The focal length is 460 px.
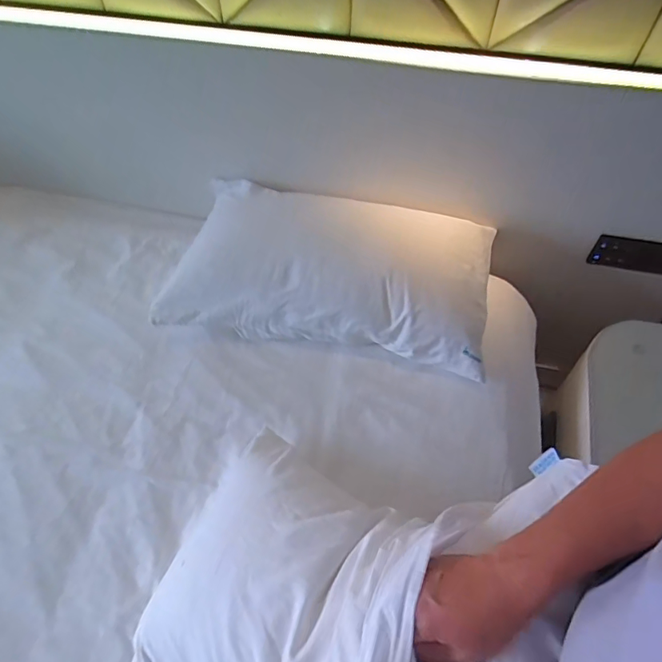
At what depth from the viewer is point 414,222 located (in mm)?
1078

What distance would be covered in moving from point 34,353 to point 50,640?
591mm

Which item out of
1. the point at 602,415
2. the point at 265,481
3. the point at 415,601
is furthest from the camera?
the point at 602,415

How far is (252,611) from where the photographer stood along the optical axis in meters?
0.572

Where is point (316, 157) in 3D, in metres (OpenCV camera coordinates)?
(-0.042, -0.496, 1.316)

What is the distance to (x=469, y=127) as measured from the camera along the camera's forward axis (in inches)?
40.21

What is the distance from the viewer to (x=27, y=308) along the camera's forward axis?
114.1 cm

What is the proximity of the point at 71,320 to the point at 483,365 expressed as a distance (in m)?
0.972

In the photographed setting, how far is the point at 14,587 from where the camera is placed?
782mm

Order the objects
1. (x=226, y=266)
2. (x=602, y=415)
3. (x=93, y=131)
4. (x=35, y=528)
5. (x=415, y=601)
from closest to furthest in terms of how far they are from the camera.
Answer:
(x=415, y=601), (x=35, y=528), (x=226, y=266), (x=602, y=415), (x=93, y=131)

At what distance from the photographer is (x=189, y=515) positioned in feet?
2.768

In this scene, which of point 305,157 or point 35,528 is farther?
point 305,157

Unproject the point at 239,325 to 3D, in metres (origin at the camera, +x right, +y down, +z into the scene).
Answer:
(-0.212, -0.012, 1.062)

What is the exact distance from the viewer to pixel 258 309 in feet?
3.403

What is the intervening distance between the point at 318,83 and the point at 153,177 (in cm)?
69.1

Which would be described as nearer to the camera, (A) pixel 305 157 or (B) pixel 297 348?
(B) pixel 297 348

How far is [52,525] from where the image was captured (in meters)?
0.836

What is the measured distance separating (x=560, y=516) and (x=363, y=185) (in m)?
1.094

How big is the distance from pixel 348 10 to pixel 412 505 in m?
1.092

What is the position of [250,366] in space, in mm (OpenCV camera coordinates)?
(-178, 79, 1018)

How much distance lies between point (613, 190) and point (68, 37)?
1.336 m

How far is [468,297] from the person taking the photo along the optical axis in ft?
3.367

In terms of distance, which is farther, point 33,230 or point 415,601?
point 33,230
